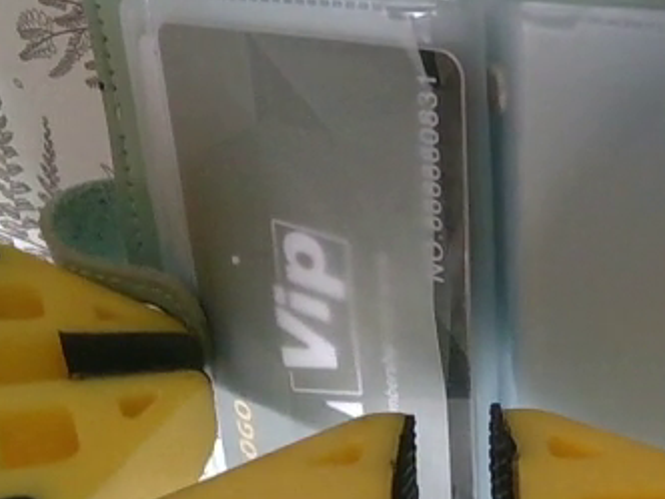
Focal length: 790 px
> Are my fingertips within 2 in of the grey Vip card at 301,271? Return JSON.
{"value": true}
